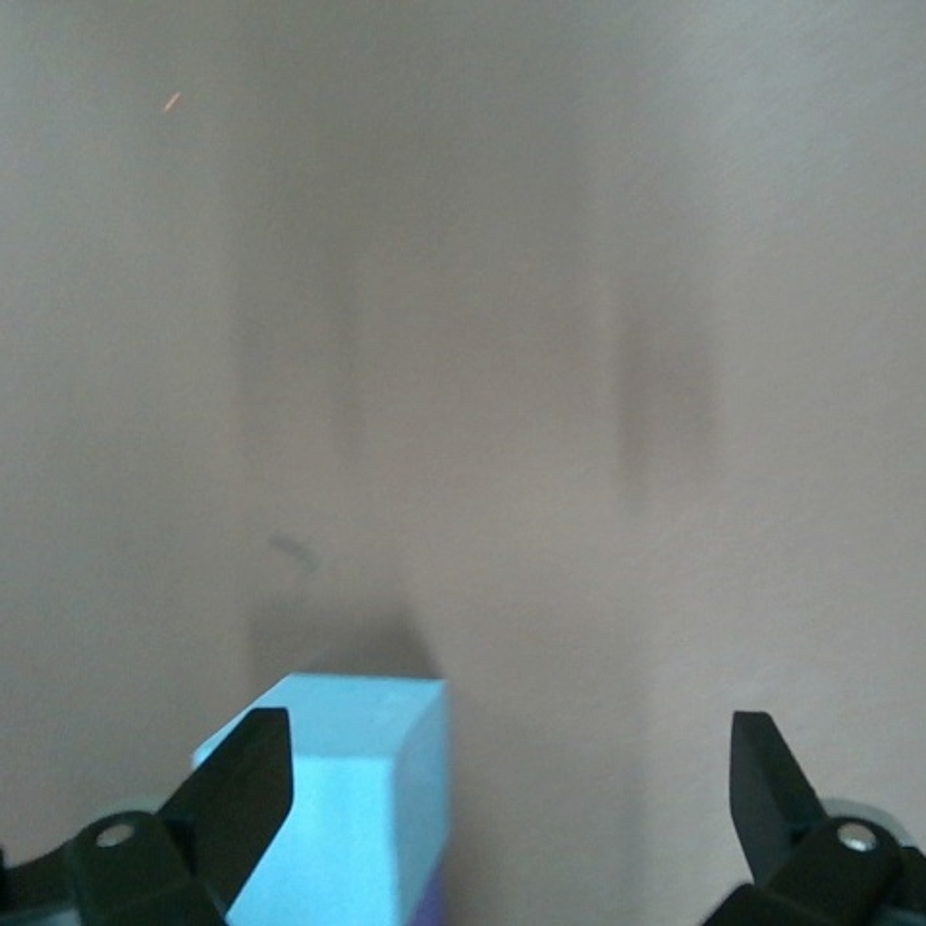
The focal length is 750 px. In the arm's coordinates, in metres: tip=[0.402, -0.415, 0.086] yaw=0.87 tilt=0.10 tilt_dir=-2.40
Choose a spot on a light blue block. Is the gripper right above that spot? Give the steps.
Light blue block: at (352, 859)
Where the gripper would land: (555, 629)
Gap right in the image ≈ -0.052 m
Gap up in the image ≈ -0.048 m
Image right, in the arm's axes = (cos(yaw), sin(yaw)) = (cos(0.87), sin(0.87)) = (0.645, 0.764)
Image up, in the arm's axes = (-sin(yaw), cos(yaw)) = (-0.764, 0.645)
Move = gap right × image right + gap up × image up = -0.052 × (0.645, 0.764) + (-0.048) × (-0.764, 0.645) = (0.003, -0.071) m
Target = tip + move = (0.402, -0.415) + (0.003, -0.071) = (0.405, -0.486) m
Distance to move = √(0.003² + (-0.071)²) = 0.071 m
Lined up (within 0.02 m)? 0.071 ≥ 0.02, so no
